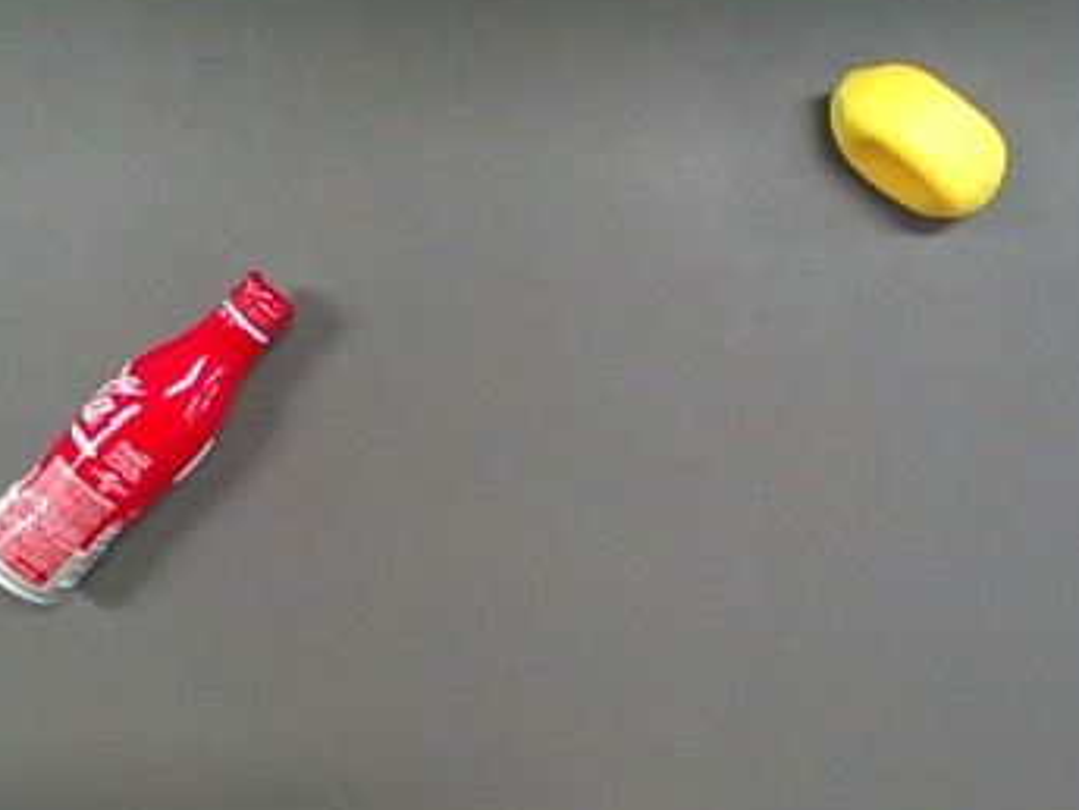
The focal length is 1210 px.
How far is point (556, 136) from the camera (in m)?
0.582
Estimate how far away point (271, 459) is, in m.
0.606
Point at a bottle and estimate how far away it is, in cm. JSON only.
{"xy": [142, 431], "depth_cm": 54.3}
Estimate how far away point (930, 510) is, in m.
0.599
